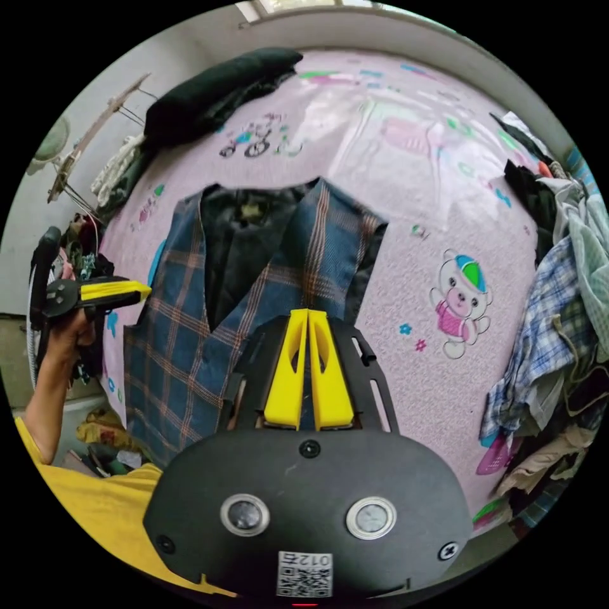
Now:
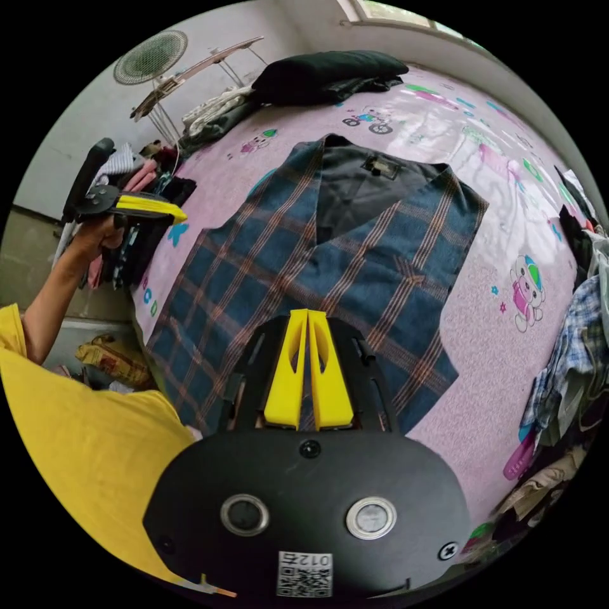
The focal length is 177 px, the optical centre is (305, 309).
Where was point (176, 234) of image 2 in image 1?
[111, 324]
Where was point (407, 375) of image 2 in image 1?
hidden
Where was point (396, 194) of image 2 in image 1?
[267, 247]
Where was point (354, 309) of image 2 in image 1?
hidden
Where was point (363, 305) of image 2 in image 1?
hidden
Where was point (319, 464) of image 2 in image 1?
on the gripper
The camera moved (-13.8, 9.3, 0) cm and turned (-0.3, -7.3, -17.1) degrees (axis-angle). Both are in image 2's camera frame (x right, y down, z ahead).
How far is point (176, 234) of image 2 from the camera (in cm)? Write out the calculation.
Same point in image 1: (111, 324)
Lens distortion: too large to triangulate
Estimated depth: about 37.7 cm
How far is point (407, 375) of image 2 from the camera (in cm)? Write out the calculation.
Same point in image 1: hidden, so can't triangulate
Estimated depth: about 18.0 cm
